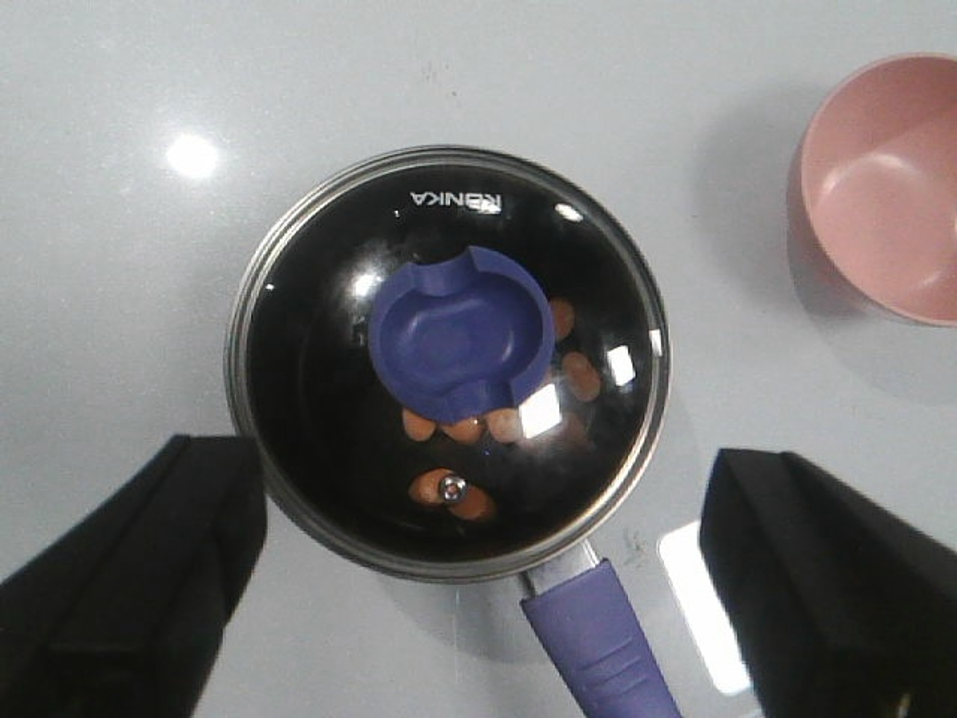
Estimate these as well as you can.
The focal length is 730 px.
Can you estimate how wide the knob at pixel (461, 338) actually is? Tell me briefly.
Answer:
Side to side, the width of the knob at pixel (461, 338) is about 60 mm.
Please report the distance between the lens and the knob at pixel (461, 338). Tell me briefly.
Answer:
The depth of the knob at pixel (461, 338) is 245 mm.
